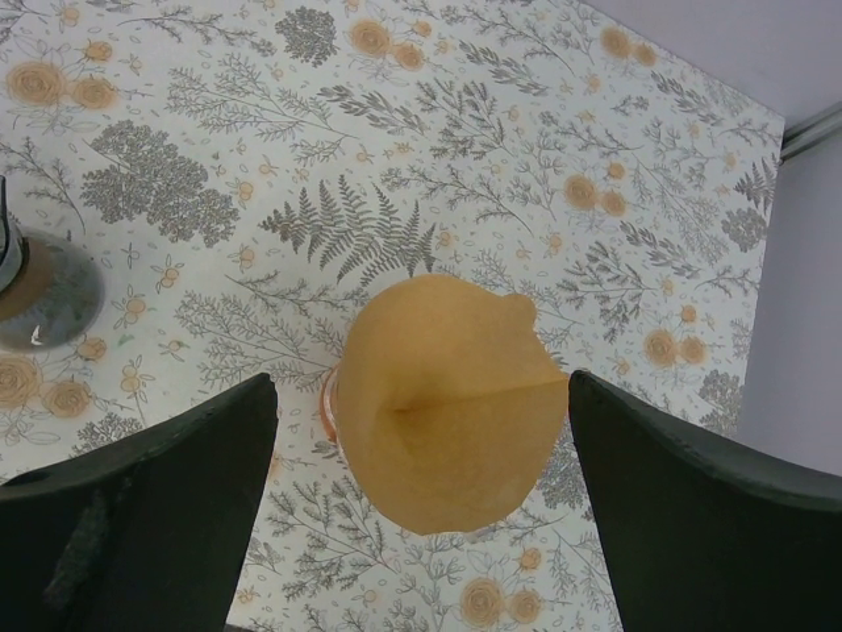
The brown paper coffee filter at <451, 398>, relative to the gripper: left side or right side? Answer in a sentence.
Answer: With respect to the fingers, the brown paper coffee filter at <451, 398> is located on the right.
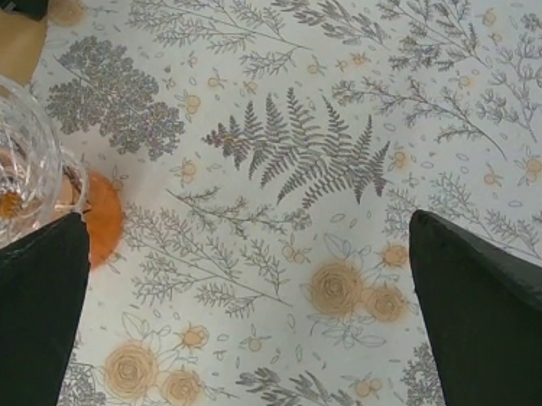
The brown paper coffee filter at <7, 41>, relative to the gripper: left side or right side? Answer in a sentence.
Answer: With respect to the fingers, the brown paper coffee filter at <7, 41> is located on the left.
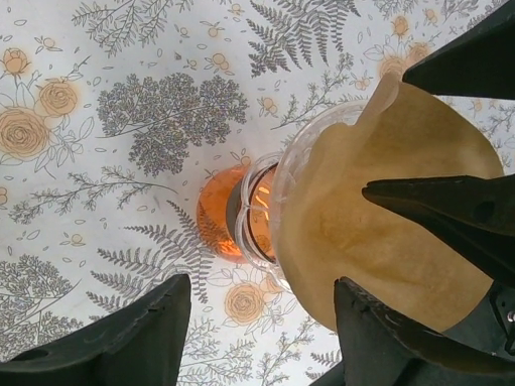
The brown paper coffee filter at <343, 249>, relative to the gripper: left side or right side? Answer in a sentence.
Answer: With respect to the fingers, the brown paper coffee filter at <343, 249> is located on the right.
